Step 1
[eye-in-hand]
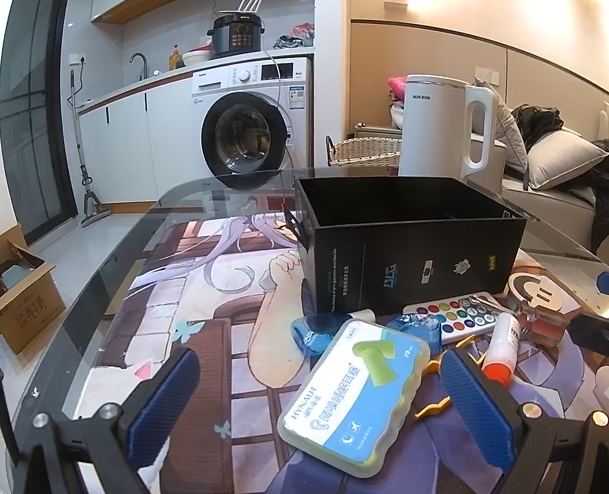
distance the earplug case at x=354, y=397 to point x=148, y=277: 233 mm
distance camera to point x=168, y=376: 81 mm
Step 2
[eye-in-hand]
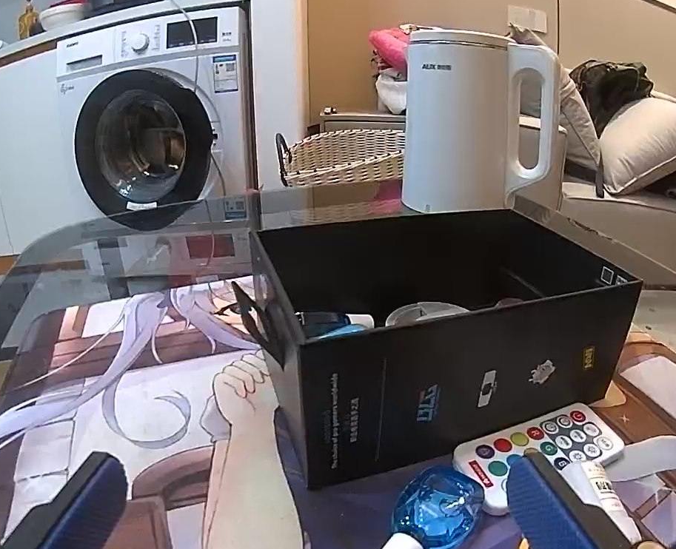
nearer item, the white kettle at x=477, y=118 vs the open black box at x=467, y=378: The open black box
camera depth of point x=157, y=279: 387 mm
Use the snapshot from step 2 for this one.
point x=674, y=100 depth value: 1552 mm
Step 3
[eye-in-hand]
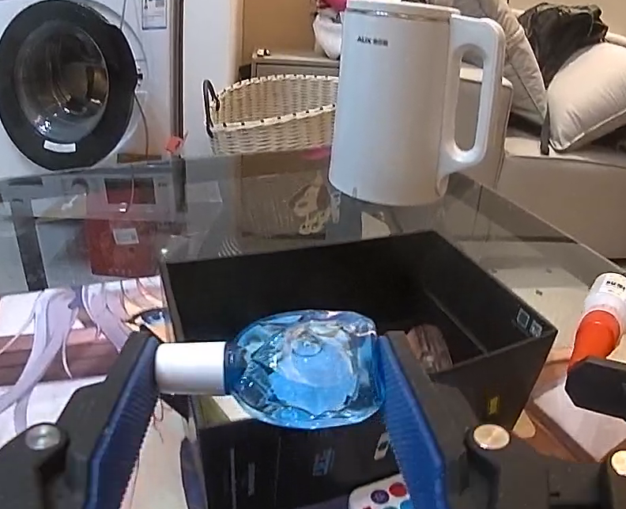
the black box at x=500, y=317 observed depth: 258 mm
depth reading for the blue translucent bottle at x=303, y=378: 111 mm
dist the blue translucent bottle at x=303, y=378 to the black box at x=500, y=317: 182 mm
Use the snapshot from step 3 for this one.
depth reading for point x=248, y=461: 174 mm
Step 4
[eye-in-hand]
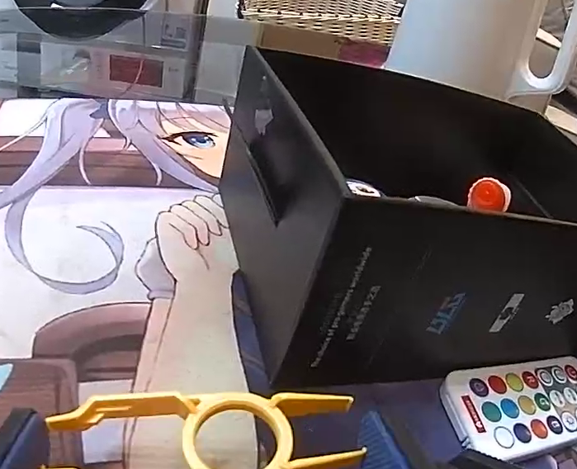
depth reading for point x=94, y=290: 173 mm
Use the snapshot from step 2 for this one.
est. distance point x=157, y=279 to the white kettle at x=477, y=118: 379 mm
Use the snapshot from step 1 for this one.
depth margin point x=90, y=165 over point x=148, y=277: 1407 mm
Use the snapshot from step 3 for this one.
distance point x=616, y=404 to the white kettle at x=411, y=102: 414 mm
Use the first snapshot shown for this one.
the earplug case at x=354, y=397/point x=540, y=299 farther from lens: Point x=540, y=299
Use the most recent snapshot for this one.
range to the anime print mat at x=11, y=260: 172 mm
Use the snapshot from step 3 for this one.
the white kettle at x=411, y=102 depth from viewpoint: 492 mm
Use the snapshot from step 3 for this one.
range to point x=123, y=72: 1074 mm
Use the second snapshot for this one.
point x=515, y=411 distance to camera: 195 mm
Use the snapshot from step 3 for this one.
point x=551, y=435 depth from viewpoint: 251 mm
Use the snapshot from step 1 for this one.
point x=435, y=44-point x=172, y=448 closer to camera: Point x=172, y=448
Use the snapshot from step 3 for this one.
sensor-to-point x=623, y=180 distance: 1184 mm
